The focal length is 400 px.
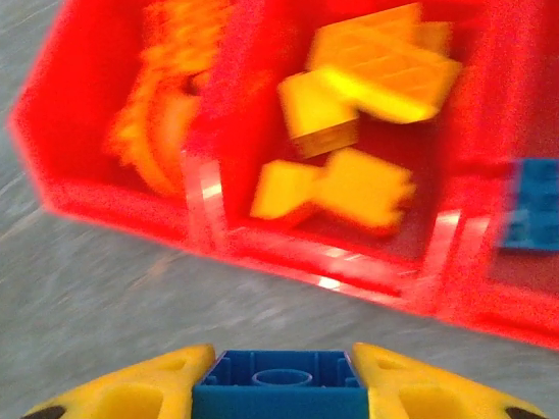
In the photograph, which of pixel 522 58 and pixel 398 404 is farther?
pixel 522 58

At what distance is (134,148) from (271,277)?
111 millimetres

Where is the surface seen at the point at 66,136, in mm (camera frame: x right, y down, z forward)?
(-133, -46, 249)

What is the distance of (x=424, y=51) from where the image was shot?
20.8 centimetres

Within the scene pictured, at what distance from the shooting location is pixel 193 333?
0.798 feet

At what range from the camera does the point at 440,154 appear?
0.701 feet

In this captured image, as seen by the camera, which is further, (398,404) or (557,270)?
(557,270)

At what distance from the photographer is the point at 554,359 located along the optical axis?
7.65 inches

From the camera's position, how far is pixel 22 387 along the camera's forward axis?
0.26 meters

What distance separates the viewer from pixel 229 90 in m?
0.19

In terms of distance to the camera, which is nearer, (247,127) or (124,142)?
(247,127)

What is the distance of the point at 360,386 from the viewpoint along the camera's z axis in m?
0.07

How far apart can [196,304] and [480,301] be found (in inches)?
6.32

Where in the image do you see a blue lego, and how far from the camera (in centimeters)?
[281, 417], 7.2 centimeters

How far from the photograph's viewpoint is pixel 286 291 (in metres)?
0.24

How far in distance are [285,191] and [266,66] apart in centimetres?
6.7

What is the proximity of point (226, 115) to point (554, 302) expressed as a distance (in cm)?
16.3

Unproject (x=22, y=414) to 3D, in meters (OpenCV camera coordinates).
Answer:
(-0.166, 0.133, 0.256)
